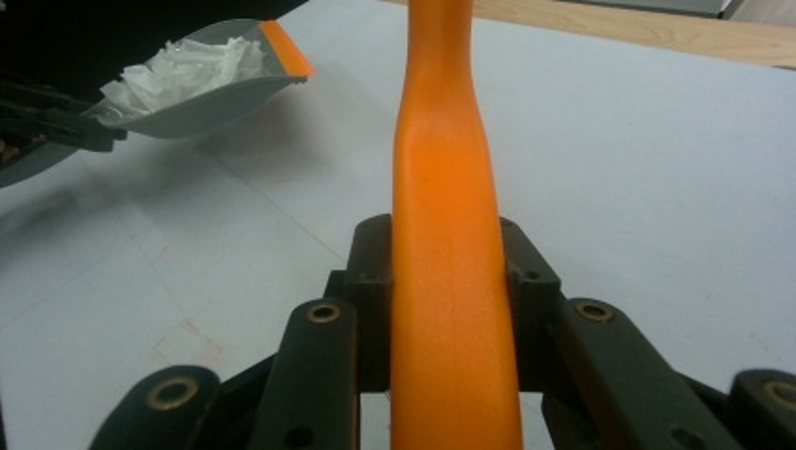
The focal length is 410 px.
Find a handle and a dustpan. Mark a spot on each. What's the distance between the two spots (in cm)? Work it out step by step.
Handle: at (451, 188), depth ≈ 8.9 cm
Dustpan: at (211, 92), depth ≈ 26.6 cm
Offset across the image ≈ 15.5 cm
Depth offset = 26.6 - 8.9 = 17.7 cm
Distance = √(offset across the image² + depth offset²) = √(15.5² + 17.7²) = 23.5 cm
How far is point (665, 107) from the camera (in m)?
0.282
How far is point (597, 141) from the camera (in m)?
0.276
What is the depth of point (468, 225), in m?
0.085
